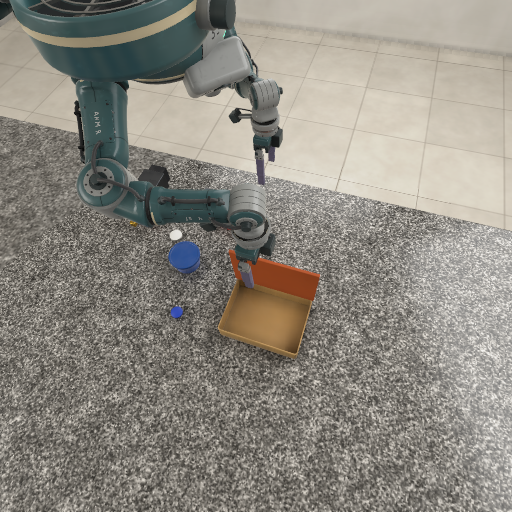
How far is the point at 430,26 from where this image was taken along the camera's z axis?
2.800m

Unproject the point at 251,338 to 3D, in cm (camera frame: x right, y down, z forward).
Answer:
(-1.2, 22.6, 93.0)

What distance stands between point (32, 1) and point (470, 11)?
334.3 cm

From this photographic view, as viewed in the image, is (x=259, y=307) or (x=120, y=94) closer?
(x=120, y=94)

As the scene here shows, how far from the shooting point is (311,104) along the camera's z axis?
8.612 feet

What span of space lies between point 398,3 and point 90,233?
3.060 meters

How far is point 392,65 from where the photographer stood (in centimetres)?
281.8

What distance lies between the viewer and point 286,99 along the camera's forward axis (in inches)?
105.09

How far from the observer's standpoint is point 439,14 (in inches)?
106.79

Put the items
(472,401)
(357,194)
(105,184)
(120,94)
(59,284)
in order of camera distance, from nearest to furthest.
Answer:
(105,184) < (120,94) < (472,401) < (59,284) < (357,194)

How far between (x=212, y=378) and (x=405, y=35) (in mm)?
3314

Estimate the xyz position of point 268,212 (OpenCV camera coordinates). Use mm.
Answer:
(42, -147, 1143)

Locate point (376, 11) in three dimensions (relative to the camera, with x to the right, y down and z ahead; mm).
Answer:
(1009, -2047, 2837)

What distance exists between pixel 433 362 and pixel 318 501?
43.8 cm

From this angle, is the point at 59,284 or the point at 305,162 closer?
the point at 59,284

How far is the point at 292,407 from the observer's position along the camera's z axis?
843 mm

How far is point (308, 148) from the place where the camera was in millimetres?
2393

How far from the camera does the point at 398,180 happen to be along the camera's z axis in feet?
7.250

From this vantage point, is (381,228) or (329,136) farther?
(329,136)

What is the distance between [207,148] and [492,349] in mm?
2098

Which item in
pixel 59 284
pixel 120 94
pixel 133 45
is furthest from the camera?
pixel 59 284

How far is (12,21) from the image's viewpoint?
350.3cm

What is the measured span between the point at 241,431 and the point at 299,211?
2.236 ft
